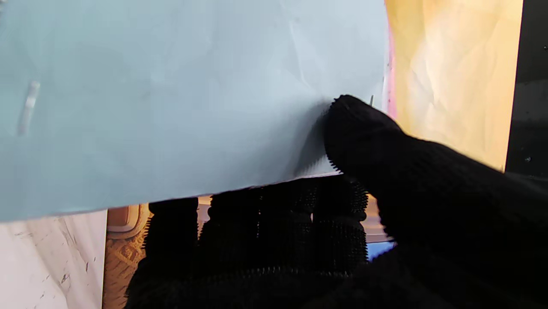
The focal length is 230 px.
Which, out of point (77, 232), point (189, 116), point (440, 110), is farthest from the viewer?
point (440, 110)

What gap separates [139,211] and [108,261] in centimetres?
13.0

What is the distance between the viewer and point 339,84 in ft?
0.342

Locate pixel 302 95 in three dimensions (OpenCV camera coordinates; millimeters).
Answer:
(12, -24, 95)

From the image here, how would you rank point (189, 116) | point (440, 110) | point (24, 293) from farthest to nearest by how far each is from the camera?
point (440, 110) > point (24, 293) > point (189, 116)

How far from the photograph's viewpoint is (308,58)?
0.096 m

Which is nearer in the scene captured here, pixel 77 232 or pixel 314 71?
pixel 314 71

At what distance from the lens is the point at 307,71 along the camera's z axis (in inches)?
3.76

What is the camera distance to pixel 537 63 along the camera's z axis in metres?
1.602

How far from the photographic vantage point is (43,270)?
310mm

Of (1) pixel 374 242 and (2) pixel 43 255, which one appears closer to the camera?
(2) pixel 43 255

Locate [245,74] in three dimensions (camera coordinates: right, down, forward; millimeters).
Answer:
(-9, -28, 83)

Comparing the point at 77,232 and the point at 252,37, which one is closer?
the point at 252,37

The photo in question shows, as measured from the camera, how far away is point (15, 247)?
0.260 meters

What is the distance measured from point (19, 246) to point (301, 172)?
36.6 cm

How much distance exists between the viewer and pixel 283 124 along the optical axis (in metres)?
0.091

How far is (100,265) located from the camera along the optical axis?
479 millimetres

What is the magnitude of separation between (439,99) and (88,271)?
828mm

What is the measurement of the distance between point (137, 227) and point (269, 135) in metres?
0.522

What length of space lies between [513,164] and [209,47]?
236.4 cm

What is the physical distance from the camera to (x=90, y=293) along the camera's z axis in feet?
1.455

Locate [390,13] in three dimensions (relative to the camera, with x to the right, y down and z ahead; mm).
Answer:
(275, -328, 544)

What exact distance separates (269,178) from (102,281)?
60.3 cm
